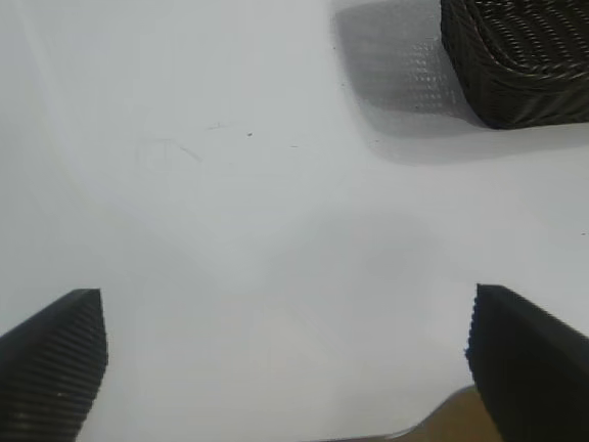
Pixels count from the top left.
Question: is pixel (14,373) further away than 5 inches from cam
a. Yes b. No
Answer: b.

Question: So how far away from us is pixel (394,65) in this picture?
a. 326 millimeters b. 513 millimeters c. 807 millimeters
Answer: b.

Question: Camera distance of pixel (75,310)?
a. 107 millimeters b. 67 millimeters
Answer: a.

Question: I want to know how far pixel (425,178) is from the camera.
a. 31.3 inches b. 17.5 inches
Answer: b.

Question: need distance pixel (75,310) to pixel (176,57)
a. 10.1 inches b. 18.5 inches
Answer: b.

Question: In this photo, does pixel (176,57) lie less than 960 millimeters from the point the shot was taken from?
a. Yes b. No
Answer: a.

